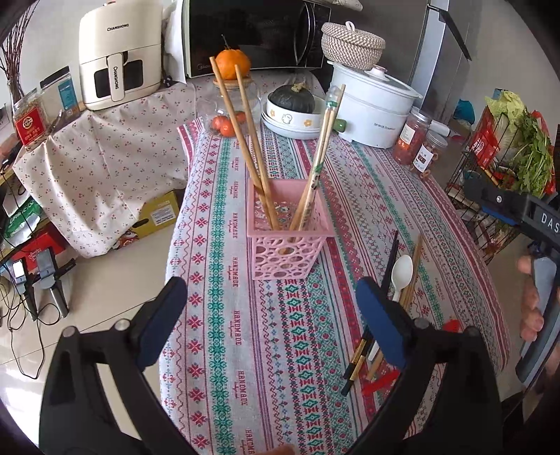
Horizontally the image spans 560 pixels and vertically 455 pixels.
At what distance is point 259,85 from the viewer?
0.569 meters

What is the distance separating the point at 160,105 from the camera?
0.448 metres

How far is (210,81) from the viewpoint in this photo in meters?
0.475

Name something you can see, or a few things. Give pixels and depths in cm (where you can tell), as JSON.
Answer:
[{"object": "air fryer", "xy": [116, 60]}, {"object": "pink perforated utensil holder", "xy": [288, 235], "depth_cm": 18.2}]

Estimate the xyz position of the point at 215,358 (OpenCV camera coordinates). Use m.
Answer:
(-0.059, 0.147, 0.189)

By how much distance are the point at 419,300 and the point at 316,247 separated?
19.7cm

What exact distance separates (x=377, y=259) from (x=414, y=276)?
2.68 inches

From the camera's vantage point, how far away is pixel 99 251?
0.507 meters

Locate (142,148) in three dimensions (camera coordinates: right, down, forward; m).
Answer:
(-0.355, -0.197, 0.497)

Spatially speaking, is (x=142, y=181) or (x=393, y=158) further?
(x=142, y=181)

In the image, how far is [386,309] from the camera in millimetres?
78

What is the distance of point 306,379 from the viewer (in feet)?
0.590

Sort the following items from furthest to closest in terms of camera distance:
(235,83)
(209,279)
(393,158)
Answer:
(393,158)
(235,83)
(209,279)

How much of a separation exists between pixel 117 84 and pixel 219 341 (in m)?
0.516

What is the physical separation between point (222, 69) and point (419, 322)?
0.469 meters

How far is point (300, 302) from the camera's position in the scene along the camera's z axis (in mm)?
241

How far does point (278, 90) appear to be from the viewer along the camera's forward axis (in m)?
0.410

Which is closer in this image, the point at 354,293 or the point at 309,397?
the point at 309,397
